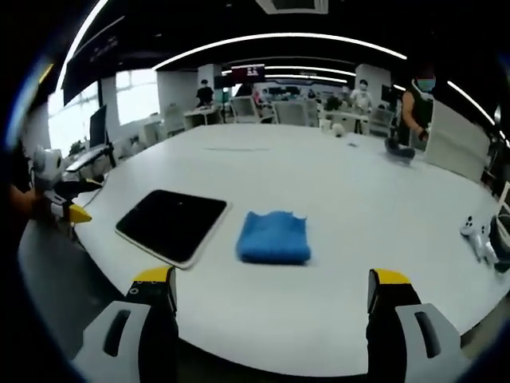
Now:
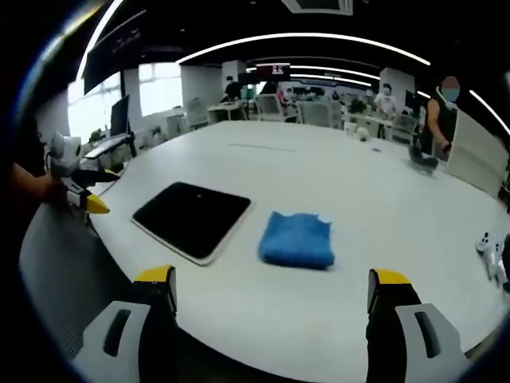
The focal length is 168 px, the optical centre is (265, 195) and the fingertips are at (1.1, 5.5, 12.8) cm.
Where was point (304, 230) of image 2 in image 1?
[280, 227]
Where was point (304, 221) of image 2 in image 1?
[279, 219]
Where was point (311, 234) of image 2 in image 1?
[286, 231]
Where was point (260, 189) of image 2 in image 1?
[238, 191]
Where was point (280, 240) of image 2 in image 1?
[257, 239]
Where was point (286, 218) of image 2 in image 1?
[262, 217]
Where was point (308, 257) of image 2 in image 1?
[285, 253]
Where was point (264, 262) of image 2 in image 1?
[243, 262]
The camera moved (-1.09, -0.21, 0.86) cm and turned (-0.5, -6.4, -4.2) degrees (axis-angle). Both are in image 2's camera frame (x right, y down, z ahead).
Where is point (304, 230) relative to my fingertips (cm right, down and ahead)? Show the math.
Same point in image 1: (280, 227)
Lens distortion: small
Without the rotation = (280, 227) rotated by (0.5, 6.4, 4.2) degrees = (297, 228)
Shift in x = 297 − 304 = -7 px, too small to triangulate
Depth ≈ 23.9 cm
Right of the camera ≈ 5.8 cm
Down from the camera ≈ 5.1 cm
Offset = (right, down, depth) − fingertips = (5.8, 5.1, 23.9) − (1.1, 5.5, 12.8) = (4.7, -0.4, 11.1) cm
If I closed now, would that point be between the fingertips? no
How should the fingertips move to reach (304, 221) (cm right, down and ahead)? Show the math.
Same point in image 1: (279, 219)
Lens distortion: small
Without the rotation = (279, 219) rotated by (0.5, 6.4, 4.2) degrees = (296, 220)
Shift in x = 296 − 304 = -8 px, too small to triangulate
Depth ≈ 25.3 cm
Right of the camera ≈ 6.0 cm
Down from the camera ≈ 4.0 cm
Offset = (right, down, depth) − fingertips = (6.0, 4.0, 25.3) − (1.1, 5.5, 12.8) = (4.9, -1.5, 12.5) cm
If I closed now, would that point be between the fingertips? no
